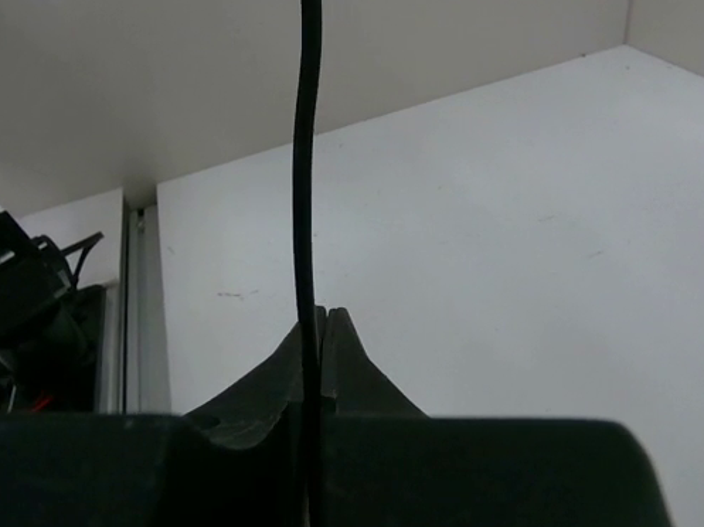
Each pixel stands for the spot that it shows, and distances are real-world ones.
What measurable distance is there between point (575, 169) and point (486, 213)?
0.387ft

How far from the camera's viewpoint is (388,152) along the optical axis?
0.674 metres

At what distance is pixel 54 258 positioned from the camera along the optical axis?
41.6 centimetres

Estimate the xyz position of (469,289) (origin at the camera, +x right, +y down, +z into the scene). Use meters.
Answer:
(0.101, 0.022, 0.478)

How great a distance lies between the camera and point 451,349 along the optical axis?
1.418 ft

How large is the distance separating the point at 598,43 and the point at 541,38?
98 mm

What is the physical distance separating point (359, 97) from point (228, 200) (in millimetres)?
225

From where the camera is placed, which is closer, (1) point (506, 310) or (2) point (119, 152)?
(1) point (506, 310)

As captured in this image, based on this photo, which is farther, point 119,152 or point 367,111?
point 367,111

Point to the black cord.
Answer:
(306, 126)

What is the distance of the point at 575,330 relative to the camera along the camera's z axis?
426 millimetres

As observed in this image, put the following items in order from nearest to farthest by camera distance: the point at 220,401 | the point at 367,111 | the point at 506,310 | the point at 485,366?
the point at 220,401
the point at 485,366
the point at 506,310
the point at 367,111

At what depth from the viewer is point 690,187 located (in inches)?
20.96

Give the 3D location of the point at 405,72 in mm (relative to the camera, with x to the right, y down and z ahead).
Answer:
(71, -252, 727)

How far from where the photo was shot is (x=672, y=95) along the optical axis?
66.7 centimetres

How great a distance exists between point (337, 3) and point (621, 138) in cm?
36.1

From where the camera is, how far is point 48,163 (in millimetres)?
652

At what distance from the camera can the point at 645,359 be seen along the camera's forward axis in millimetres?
397
